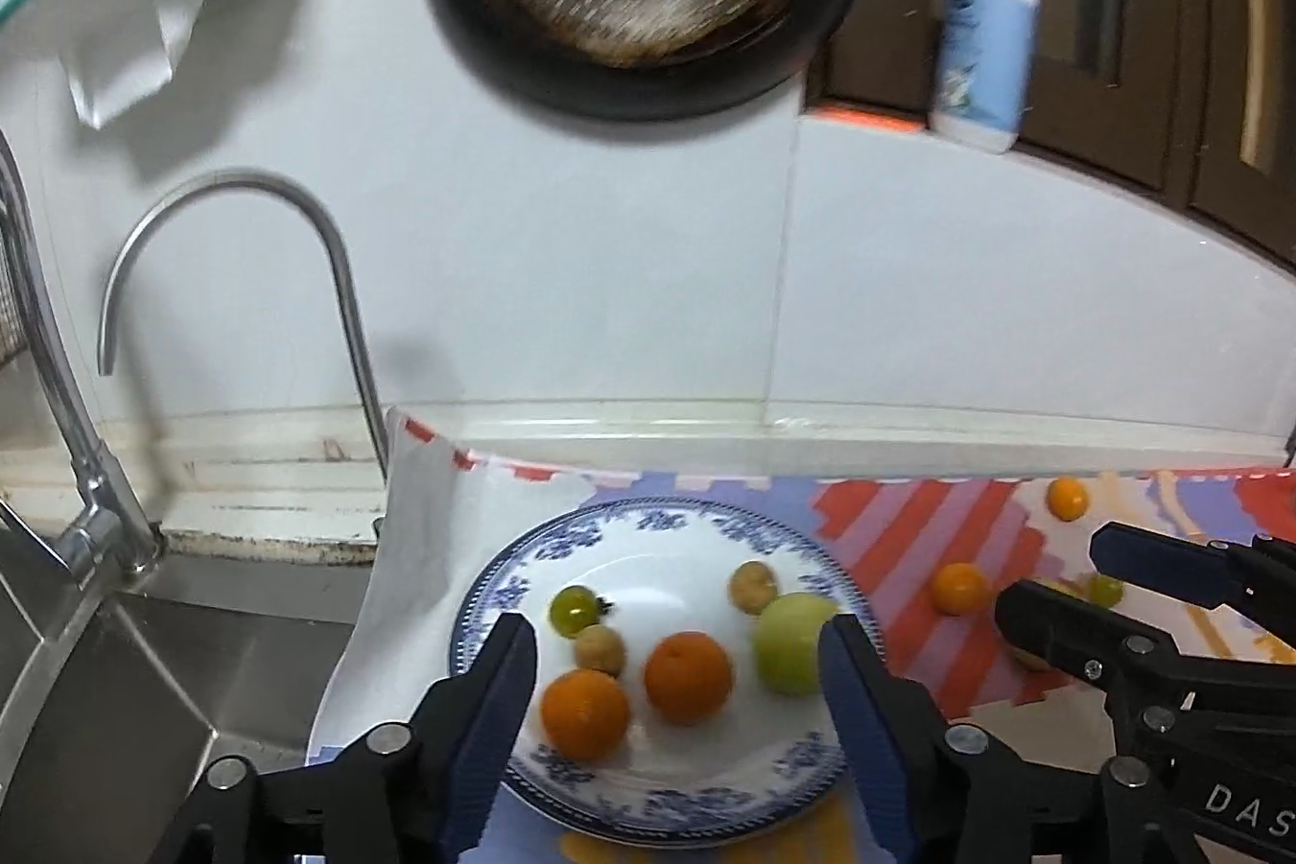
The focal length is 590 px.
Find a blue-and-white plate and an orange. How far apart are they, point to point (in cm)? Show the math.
Blue-and-white plate: pixel (713, 782), depth: about 22.8 cm
Orange: pixel (686, 678), depth: about 24.4 cm
Offset in the image plane: about 4.5 cm
Depth offset = 24.4 - 22.8 = 1.6 cm
Distance = sqrt(offset in the image plane^2 + depth offset^2) = sqrt(4.5^2 + 1.6^2) = 4.8 cm
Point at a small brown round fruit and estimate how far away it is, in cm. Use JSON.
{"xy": [750, 587], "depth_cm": 30.3}
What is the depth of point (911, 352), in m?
0.370
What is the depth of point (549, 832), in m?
0.209
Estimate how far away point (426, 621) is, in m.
0.290
